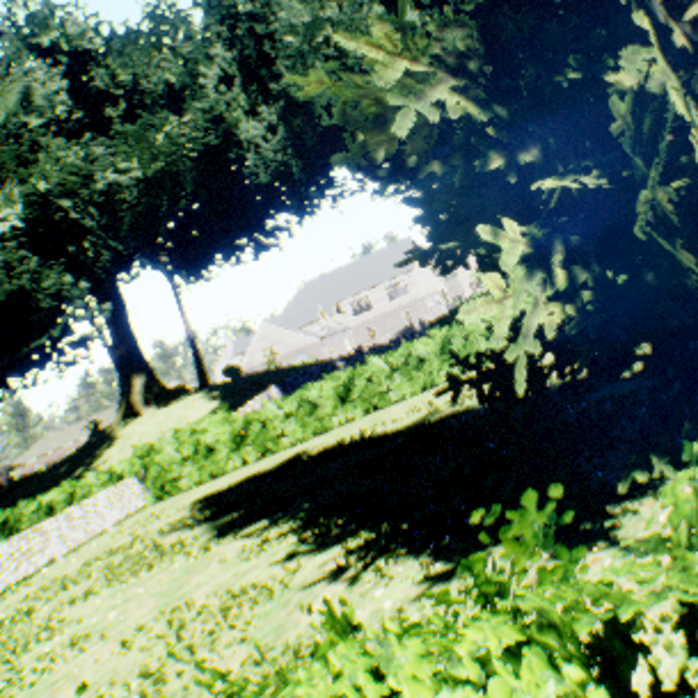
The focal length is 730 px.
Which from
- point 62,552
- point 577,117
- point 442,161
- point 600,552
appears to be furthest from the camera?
point 62,552

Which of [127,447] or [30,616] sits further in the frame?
[127,447]

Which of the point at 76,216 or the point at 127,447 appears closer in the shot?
the point at 76,216

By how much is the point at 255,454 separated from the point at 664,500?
28.9 m

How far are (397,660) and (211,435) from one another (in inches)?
1156

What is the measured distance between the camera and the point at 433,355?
27.6 meters

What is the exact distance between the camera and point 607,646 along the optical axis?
2149 mm

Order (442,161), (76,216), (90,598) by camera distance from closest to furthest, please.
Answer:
1. (442,161)
2. (90,598)
3. (76,216)

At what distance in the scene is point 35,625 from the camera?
719 inches

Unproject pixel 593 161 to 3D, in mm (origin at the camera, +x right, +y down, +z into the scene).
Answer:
(2439, -1854, 6829)

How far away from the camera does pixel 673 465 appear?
842 cm

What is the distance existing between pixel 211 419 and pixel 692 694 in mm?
37282

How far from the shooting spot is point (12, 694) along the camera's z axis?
43.4 feet

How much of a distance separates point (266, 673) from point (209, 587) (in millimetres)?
5558

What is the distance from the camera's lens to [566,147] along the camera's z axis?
7.72 metres

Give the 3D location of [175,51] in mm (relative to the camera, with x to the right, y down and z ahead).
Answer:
(-13071, -22822, 56128)

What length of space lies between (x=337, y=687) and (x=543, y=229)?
5.96 m

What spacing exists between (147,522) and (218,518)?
7.17 metres

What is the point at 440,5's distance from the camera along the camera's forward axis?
968 cm

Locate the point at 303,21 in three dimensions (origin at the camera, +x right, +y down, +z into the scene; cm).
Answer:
(-233, -1627, 3519)

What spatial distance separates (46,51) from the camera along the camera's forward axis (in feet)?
172

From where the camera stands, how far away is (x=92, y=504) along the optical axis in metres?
30.0
